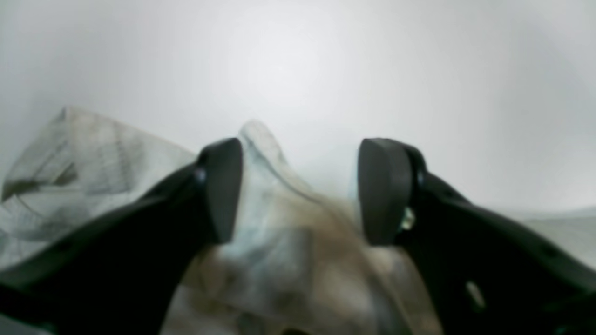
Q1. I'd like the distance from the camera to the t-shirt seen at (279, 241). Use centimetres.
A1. 11.4 cm

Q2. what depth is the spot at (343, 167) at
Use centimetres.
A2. 12.7 cm

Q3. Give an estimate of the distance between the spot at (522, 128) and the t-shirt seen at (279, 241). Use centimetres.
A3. 12.8 cm

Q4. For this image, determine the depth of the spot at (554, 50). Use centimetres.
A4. 11.6 cm

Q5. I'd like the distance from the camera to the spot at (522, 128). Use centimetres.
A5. 12.1 cm

